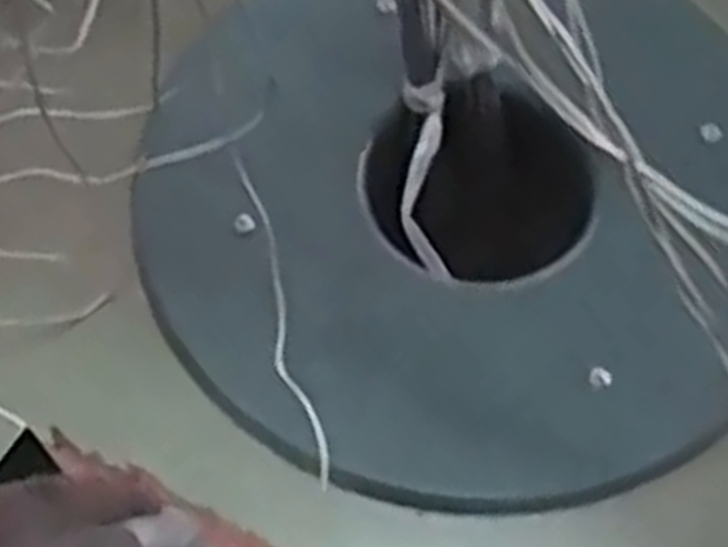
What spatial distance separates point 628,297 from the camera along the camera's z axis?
0.552m

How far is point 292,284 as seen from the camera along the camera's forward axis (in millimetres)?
556

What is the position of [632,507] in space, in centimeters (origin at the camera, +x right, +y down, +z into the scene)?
(11.7, 10.2, 53.3)

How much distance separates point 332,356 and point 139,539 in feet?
0.466

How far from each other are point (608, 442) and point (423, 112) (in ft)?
0.610

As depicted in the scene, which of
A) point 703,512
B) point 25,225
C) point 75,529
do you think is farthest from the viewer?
point 25,225

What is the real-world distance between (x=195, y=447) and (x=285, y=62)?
0.189 m

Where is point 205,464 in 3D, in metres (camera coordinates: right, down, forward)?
(-0.072, 0.087, 0.567)

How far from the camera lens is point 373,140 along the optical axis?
60.3 cm

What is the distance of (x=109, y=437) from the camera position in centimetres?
56.8

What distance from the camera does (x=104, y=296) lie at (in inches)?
22.37

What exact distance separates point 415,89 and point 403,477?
0.629ft

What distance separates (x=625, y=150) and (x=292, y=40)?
292mm

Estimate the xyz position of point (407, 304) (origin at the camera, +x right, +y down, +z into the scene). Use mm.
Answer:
(20, 14, 564)

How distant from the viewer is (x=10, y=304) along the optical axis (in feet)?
1.848

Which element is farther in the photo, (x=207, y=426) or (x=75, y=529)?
(x=207, y=426)

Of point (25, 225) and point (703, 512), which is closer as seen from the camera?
point (703, 512)

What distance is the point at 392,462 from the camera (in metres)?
0.524

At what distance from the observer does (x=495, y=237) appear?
2.208ft

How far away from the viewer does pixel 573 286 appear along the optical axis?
0.563 meters

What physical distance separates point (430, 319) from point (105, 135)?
0.545ft

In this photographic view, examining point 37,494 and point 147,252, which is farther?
point 147,252

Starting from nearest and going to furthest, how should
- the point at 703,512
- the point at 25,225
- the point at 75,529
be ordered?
1. the point at 75,529
2. the point at 703,512
3. the point at 25,225
